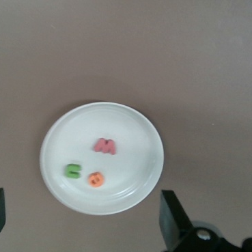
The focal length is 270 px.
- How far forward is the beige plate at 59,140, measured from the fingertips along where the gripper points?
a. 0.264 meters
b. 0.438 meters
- a
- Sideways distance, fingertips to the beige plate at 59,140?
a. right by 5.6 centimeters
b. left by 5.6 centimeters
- b
